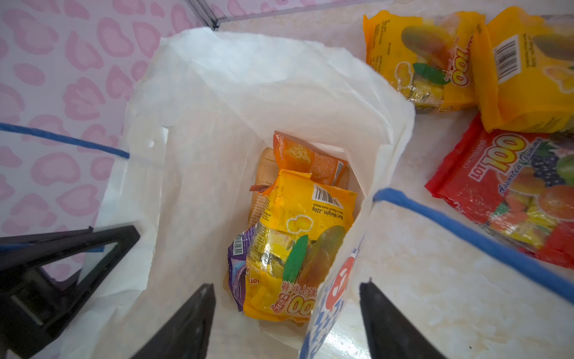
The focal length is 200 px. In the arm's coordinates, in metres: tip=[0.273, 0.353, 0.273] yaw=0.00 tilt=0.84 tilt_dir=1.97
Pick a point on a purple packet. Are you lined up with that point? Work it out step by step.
Purple packet: pixel (238, 248)
Spot straight below the gripper: (346, 257)
Gap right in the picture ≈ -0.145 m
Gap up in the picture ≈ 0.015 m
Picture right, in the arm's axes = (cos(yaw), sin(yaw)) = (cos(0.00), sin(0.00)) = (1.000, 0.000)
Picture up, in the arm's axes = (-sin(yaw), cos(yaw)) = (0.000, 1.000)
Move = gap right × picture right + gap up × picture up = -0.145 × (1.000, 0.000) + 0.015 × (0.000, 1.000) = (-0.145, 0.015) m
New position = tip + move = (0.273, 0.353) + (-0.145, 0.015) = (0.128, 0.368) m
Length of the move = √((-0.145)² + 0.015²) = 0.146 m
Lined up (within 0.02 m)? 0.146 ≥ 0.02, so no
